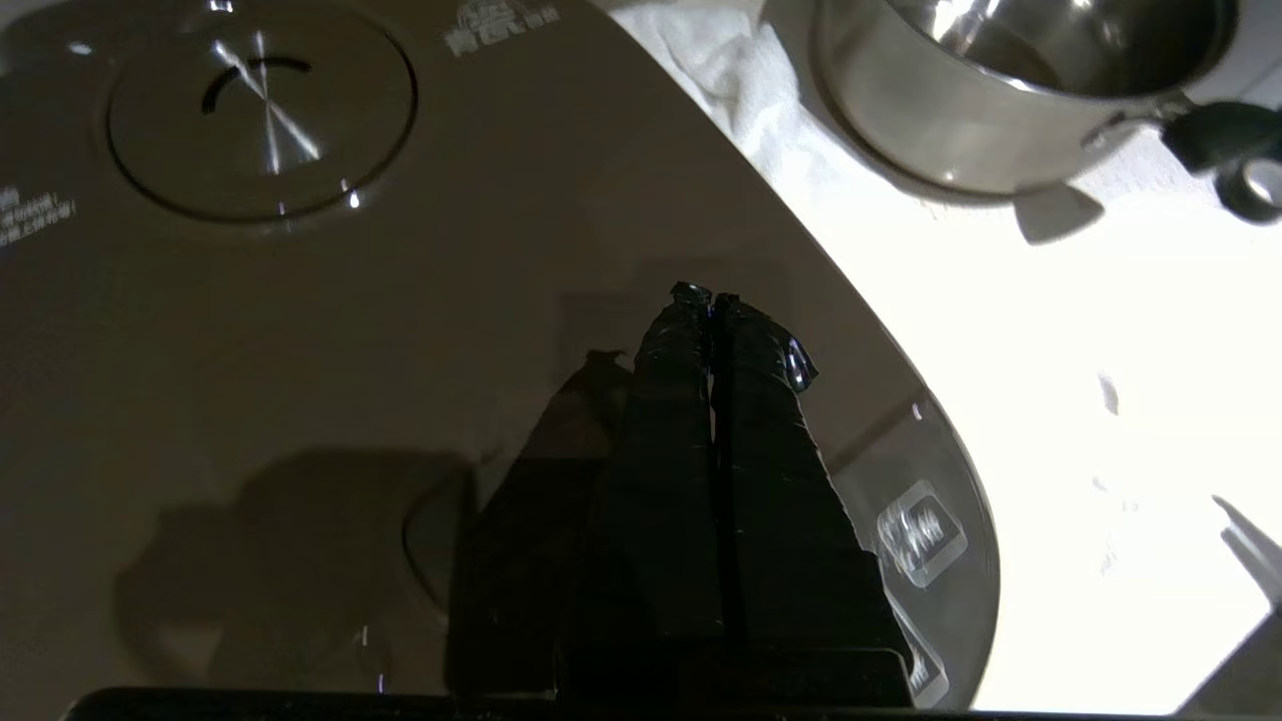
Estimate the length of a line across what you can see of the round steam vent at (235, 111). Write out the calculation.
Actual size ~ 9.1 cm
Edge pixels: (107, 108), (413, 117)
Size in the image = sqrt((413 - 107)**2 + (117 - 108)**2) = 306 px
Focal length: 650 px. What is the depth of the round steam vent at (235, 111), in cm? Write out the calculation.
Distance = focal length * actual size / size in the image = 650 * 9.1 / 306 = 19.3 cm
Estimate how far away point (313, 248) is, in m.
0.187
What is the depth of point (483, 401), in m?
0.174
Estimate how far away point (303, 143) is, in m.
0.198
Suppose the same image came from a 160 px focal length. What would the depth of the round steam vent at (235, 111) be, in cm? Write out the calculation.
Distance = focal length * actual size / size in the image = 160 * 9.1 / 306 = 4.8 cm
